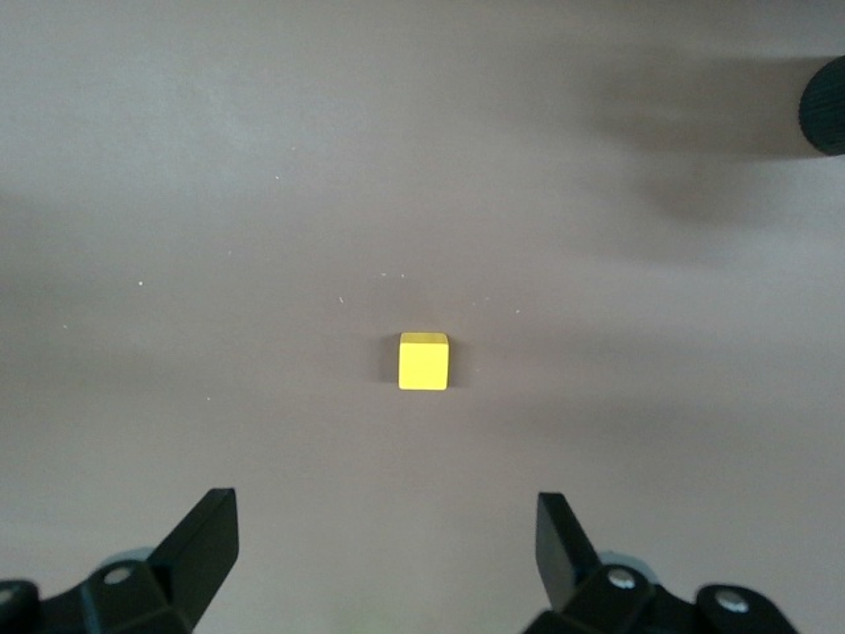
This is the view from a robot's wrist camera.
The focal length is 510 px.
Q: can u tell if the plain-faced yellow block at pixel [424, 350] is left or right of gripper
A: right
Q: What's the range from the camera to the plain-faced yellow block at pixel [424, 350]?
A: around 0.518 meters
